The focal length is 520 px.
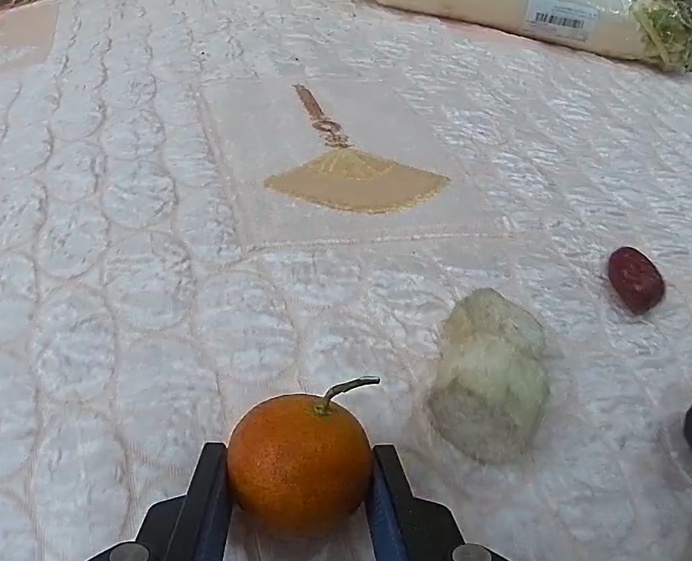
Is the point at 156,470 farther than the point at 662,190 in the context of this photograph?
No

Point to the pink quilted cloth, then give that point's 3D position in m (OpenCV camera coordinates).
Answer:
(51, 228), at (-0.112, -0.023, 0.177)

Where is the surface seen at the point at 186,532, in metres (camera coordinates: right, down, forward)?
(-0.028, 0.044, 0.080)

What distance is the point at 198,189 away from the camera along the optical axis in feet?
0.651

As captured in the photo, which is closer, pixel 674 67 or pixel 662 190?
pixel 662 190

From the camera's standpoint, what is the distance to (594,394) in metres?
0.157

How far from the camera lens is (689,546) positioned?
123 mm

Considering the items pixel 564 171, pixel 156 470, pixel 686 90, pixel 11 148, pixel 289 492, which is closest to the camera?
pixel 289 492

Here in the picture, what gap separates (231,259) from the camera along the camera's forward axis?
175mm

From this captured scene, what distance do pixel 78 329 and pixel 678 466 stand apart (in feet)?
0.671

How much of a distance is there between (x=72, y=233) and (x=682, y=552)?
0.788 feet

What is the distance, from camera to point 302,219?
0.193 m

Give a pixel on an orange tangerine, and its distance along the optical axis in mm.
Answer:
(299, 464), 97 mm

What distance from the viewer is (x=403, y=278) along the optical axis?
0.588ft

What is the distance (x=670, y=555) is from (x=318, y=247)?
16.0cm

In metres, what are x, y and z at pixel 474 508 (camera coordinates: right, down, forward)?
(0.036, 0.060, 0.127)

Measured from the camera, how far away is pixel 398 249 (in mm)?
189

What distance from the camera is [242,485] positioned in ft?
0.324

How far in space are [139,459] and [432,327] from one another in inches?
3.88
